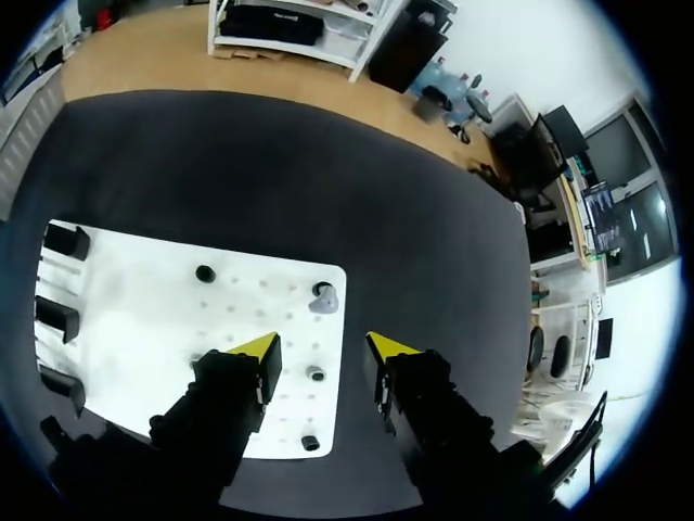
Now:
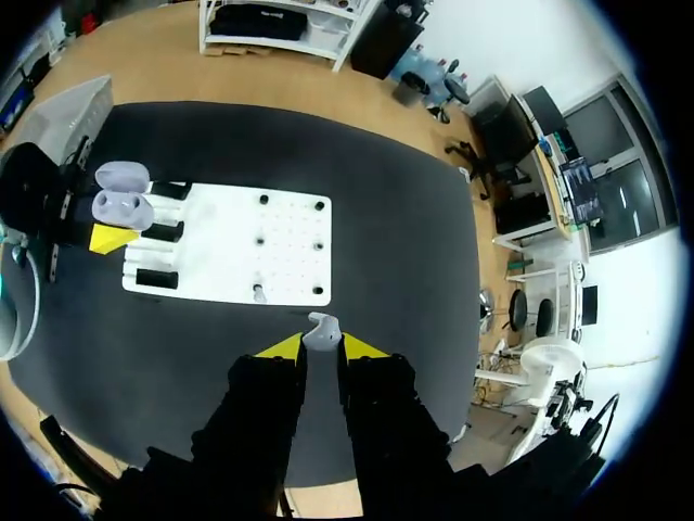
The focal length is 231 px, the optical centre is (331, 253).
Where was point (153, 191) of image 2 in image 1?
[45, 240]
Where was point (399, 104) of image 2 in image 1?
[419, 120]
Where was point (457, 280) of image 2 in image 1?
[508, 367]
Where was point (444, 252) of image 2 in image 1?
[501, 334]
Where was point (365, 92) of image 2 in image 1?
[384, 105]
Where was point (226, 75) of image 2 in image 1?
[232, 78]
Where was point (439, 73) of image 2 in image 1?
[461, 89]
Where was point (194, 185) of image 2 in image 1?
[101, 233]
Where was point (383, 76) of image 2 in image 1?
[402, 89]
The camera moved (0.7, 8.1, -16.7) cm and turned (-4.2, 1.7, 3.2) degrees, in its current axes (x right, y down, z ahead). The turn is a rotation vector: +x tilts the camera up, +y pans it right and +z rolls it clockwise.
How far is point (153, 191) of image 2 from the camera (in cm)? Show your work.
Same point in image 1: (45, 240)
Lens distortion: too large to triangulate
Depth ~ 23.0 cm
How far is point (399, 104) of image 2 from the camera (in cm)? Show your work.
Same point in image 1: (419, 120)
Lens distortion: too large to triangulate
Depth ~ 161.4 cm
